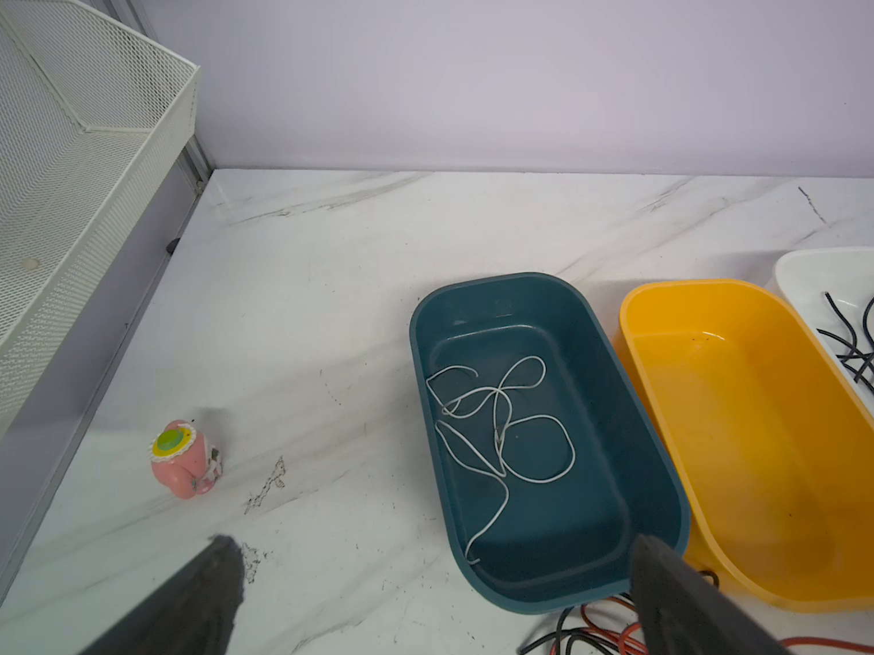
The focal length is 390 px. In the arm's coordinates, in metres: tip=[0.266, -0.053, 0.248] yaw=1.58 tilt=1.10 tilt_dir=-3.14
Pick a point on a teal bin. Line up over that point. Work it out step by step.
Teal bin: pixel (551, 555)
Spot straight below the gripper: (432, 620)
Offset right in the image ≈ 0.091 m
Offset up in the image ≈ 0.038 m
Image right, in the arm's axes = (cos(yaw), sin(yaw)) = (cos(1.58), sin(1.58)) = (-0.009, 1.000)
Image up, in the arm's axes = (-sin(yaw), cos(yaw)) = (-1.000, -0.009)
Move = offset right × image right + offset up × image up = 0.091 × (-0.009, 1.000) + 0.038 × (-1.000, -0.009) = (-0.039, 0.091) m
New position = tip + move = (0.266, -0.053) + (-0.039, 0.091) = (0.227, 0.038) m
Distance to move = √((-0.039)² + 0.091²) = 0.099 m
Already lined up (within 0.02 m)? 0.099 ≥ 0.02, so no
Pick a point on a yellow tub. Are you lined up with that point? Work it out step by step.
Yellow tub: pixel (816, 526)
Spot straight below the gripper: (432, 620)
Offset right in the image ≈ 0.309 m
Offset up in the image ≈ 0.056 m
Image right, in the arm's axes = (cos(yaw), sin(yaw)) = (cos(1.58), sin(1.58)) = (-0.009, 1.000)
Image up, in the arm's axes = (-sin(yaw), cos(yaw)) = (-1.000, -0.009)
Move = offset right × image right + offset up × image up = 0.309 × (-0.009, 1.000) + 0.056 × (-1.000, -0.009) = (-0.059, 0.308) m
New position = tip + move = (0.266, -0.053) + (-0.059, 0.308) = (0.207, 0.255) m
Distance to move = √((-0.059)² + 0.308²) = 0.314 m
Lined up (within 0.02 m)? 0.314 ≥ 0.02, so no
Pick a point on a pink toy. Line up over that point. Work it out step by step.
Pink toy: pixel (187, 468)
Spot straight below the gripper: (432, 620)
Offset right in the image ≈ -0.183 m
Offset up in the image ≈ 0.088 m
Image right, in the arm's axes = (cos(yaw), sin(yaw)) = (cos(1.58), sin(1.58)) = (-0.009, 1.000)
Image up, in the arm's axes = (-sin(yaw), cos(yaw)) = (-1.000, -0.009)
Move = offset right × image right + offset up × image up = -0.183 × (-0.009, 1.000) + 0.088 × (-1.000, -0.009) = (-0.086, -0.184) m
New position = tip + move = (0.266, -0.053) + (-0.086, -0.184) = (0.180, -0.237) m
Distance to move = √((-0.086)² + (-0.184)²) = 0.203 m
Already lined up (within 0.02 m)? 0.203 ≥ 0.02, so no
